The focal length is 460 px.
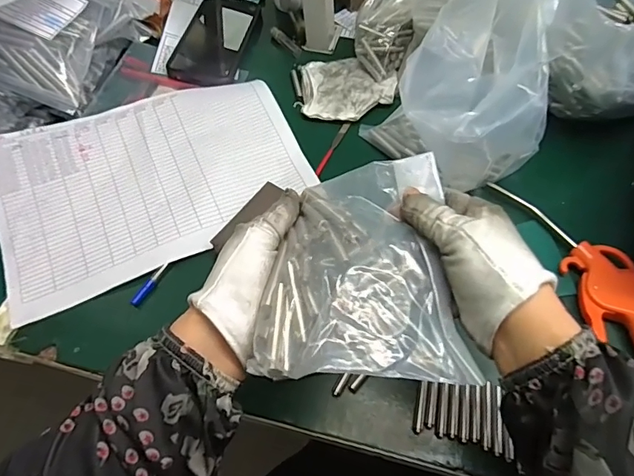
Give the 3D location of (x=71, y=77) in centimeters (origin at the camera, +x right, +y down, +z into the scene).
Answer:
(-26.0, -17.3, 50.7)

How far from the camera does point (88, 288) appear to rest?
0.426 meters

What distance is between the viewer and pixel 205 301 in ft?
0.899

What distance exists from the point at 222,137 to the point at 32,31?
0.222m

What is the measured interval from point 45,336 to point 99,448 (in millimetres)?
185

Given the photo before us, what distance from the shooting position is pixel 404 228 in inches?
11.40

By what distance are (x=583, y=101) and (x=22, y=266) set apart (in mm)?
567

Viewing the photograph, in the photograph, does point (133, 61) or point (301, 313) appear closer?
point (301, 313)

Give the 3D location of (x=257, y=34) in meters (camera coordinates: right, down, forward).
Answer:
(-0.079, -0.277, 0.619)

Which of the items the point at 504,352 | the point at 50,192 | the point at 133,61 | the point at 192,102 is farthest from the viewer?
the point at 133,61

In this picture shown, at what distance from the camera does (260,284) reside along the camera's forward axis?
0.284m

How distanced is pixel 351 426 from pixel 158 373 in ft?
0.505

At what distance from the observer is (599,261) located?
378 mm

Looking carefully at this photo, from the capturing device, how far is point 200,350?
0.275 metres

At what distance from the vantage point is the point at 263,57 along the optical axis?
1.952ft

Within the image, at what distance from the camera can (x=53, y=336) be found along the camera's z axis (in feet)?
1.333

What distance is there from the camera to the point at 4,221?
0.459 metres

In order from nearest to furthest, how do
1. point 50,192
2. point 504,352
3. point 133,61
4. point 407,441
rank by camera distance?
point 504,352
point 407,441
point 50,192
point 133,61

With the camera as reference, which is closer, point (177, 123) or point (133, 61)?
point (177, 123)

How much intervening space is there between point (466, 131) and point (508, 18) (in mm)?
117

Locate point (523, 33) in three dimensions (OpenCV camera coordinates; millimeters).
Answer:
(173, -172, 364)

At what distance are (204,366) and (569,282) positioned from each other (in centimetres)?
31.2

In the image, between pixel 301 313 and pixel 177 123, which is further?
pixel 177 123
